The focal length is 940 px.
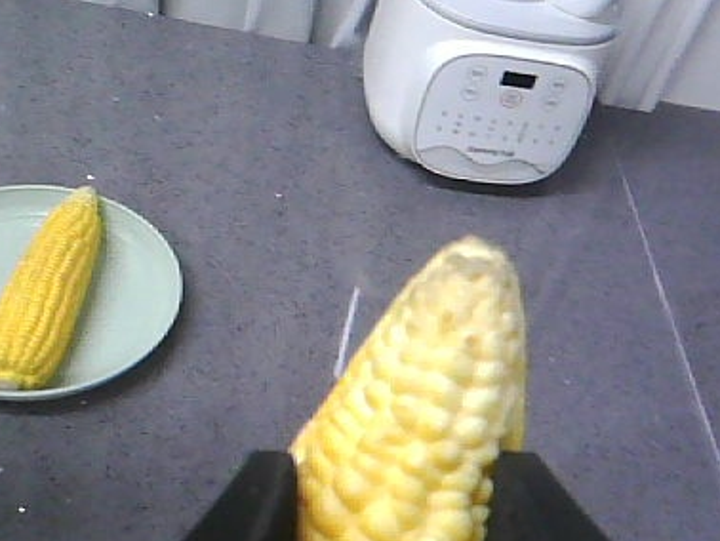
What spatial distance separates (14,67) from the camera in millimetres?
859

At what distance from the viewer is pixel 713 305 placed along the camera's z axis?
2.694ft

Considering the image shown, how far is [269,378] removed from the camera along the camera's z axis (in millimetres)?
670

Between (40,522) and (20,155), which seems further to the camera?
(20,155)

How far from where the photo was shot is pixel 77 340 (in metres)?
0.639

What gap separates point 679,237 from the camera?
88.1 centimetres

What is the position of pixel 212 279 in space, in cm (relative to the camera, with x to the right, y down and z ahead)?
(-11.3, 0.7, 72.7)

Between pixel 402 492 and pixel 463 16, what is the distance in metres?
0.694

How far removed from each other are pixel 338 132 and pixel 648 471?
16.47 inches

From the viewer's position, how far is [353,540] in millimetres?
112

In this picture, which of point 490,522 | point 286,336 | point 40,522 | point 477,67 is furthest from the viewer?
point 477,67

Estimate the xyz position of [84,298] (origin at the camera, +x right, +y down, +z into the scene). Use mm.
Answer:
(-186, 19, 648)

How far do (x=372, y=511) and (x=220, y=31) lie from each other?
913mm

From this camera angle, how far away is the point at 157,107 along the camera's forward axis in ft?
2.828

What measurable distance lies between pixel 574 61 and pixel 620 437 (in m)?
0.309

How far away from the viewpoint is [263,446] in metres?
0.628

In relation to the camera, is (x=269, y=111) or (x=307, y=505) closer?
(x=307, y=505)

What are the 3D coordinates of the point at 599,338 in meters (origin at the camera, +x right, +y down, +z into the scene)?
(0.195, 0.055, 0.766)

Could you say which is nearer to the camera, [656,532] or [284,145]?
[656,532]

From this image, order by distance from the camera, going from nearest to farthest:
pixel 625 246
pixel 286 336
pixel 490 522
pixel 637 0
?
pixel 490 522 < pixel 286 336 < pixel 625 246 < pixel 637 0

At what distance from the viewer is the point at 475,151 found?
83.8 cm
